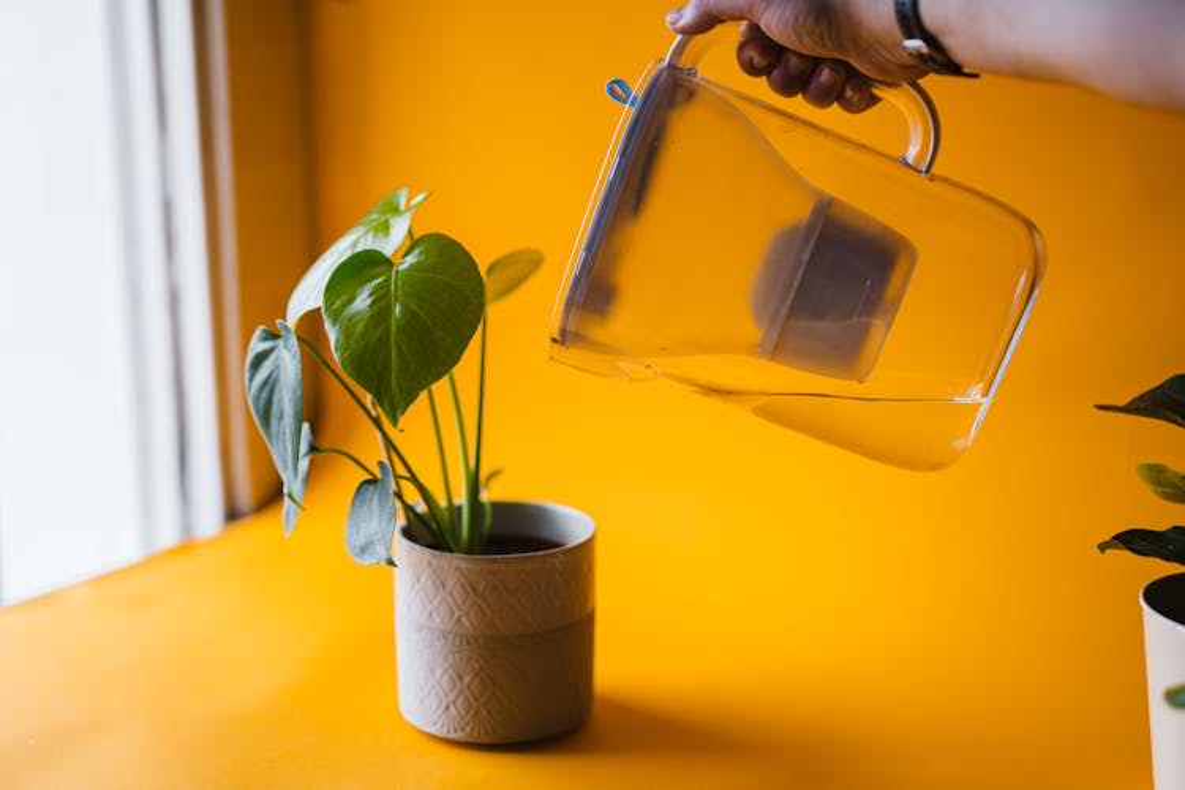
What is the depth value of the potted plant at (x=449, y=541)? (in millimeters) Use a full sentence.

Along the camera's viewing axis, the potted plant at (x=449, y=541) is 1366 millimeters out.

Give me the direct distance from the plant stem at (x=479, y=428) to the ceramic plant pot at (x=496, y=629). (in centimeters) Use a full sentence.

The vector from the plant stem at (x=479, y=428) to the ceramic plant pot at (x=496, y=629) has a length of 12.8 centimeters.

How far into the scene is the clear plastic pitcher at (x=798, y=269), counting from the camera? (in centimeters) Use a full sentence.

From where the picture was taken, the clear plastic pitcher at (x=798, y=269) is about 114.1 centimeters away.

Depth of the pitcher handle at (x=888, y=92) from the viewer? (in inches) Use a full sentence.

The z-distance from the camera to the pitcher handle at (x=888, y=92) is 48.2 inches.

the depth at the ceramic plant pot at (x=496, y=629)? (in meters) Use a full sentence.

In this image, the depth of the ceramic plant pot at (x=496, y=629) is roughly 1.320 meters.

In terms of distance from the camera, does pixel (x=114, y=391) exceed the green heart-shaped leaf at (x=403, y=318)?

yes

